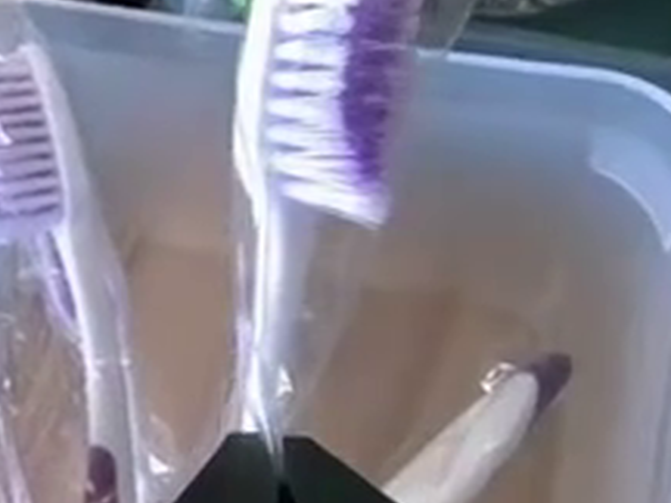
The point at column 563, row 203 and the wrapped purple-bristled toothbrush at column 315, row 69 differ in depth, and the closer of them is the wrapped purple-bristled toothbrush at column 315, row 69.
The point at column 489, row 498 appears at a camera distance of 0.19 meters.
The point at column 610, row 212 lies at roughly 0.17 meters from the camera.
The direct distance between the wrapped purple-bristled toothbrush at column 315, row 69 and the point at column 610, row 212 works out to 0.07 meters.
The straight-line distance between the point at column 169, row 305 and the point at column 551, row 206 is 0.07 meters.
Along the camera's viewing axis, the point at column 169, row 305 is 0.20 meters out.
